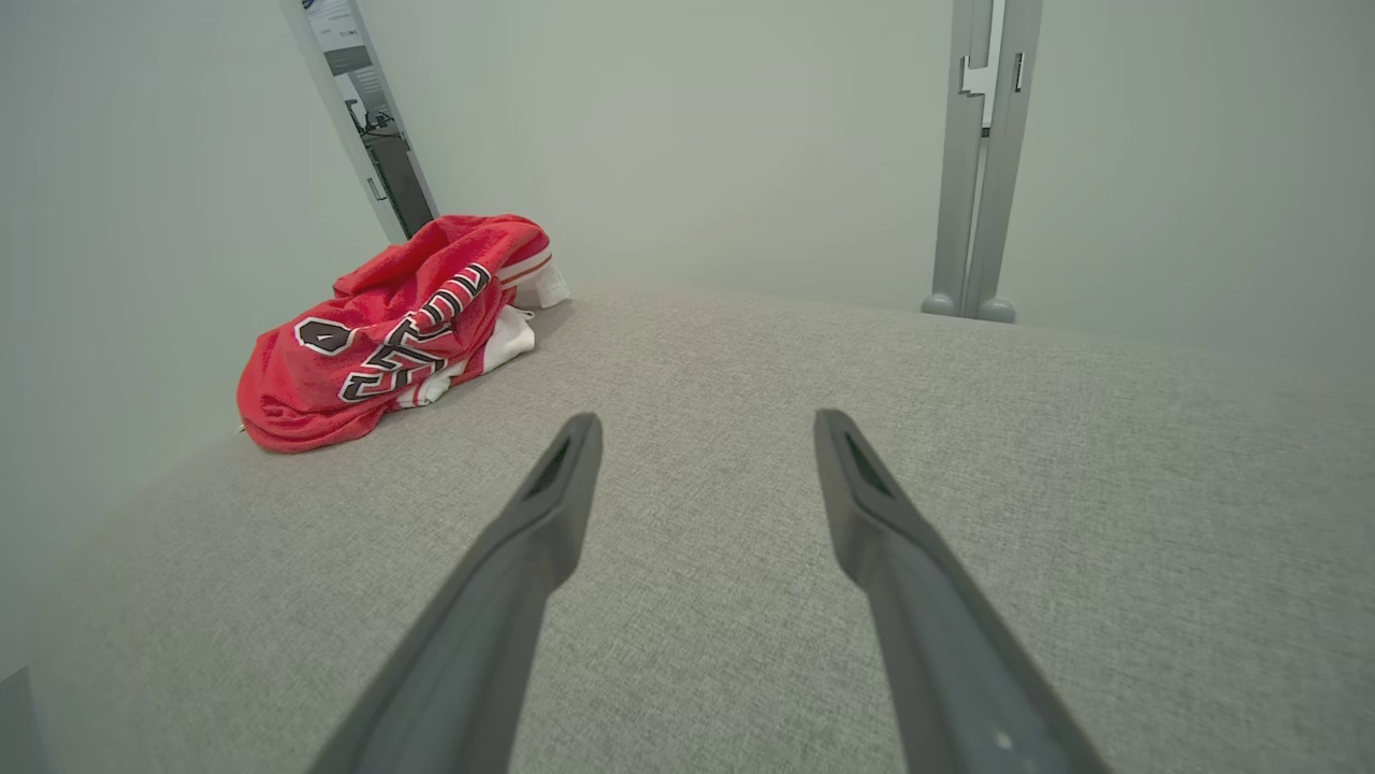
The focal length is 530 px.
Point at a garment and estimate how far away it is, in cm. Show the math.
Location: (387, 327)
Edges: (240, 414), (551, 248)
Size in the image = sqrt((551 - 240)^2 + (414 - 248)^2) = 353 px
Real size: about 25.1 cm
Distance = focal length * real size / size in the image = 530 * 25.1 / 353 = 37.7 cm
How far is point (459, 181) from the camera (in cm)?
102.7
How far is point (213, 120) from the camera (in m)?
0.64
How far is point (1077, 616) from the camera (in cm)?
17.3
